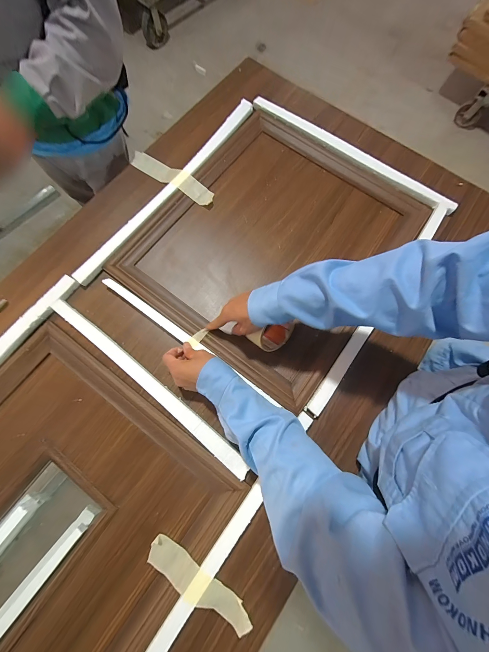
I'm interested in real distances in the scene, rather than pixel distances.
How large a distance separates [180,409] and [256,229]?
433 mm

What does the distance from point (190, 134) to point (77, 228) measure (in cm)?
38.4

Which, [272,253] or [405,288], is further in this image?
[272,253]

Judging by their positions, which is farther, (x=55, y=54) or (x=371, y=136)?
(x=371, y=136)

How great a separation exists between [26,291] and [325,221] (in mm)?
701

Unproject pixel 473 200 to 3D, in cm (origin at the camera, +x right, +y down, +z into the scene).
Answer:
(58.7, -32.2, 65.8)

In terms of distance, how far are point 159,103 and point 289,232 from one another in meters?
2.105

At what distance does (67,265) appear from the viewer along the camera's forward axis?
1.999ft

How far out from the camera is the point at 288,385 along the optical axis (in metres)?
0.521

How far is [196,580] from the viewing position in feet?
1.380

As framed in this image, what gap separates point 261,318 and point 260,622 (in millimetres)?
503

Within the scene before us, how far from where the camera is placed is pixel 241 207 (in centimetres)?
63.1

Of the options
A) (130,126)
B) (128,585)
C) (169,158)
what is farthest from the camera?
(130,126)

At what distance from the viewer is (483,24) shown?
1.422 meters

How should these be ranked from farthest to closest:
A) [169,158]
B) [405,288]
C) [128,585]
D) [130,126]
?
[130,126] > [169,158] > [128,585] > [405,288]

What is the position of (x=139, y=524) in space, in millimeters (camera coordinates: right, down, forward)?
(-185, 348, 450)

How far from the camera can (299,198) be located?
24.99 inches

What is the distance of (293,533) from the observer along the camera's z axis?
0.305 meters

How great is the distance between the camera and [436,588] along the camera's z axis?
190 mm

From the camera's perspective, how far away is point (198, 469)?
0.474 meters

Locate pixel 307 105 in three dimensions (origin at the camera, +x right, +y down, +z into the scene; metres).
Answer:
(0.179, -0.627, 0.730)

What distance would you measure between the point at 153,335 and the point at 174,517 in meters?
0.339

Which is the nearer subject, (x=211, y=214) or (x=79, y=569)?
(x=79, y=569)
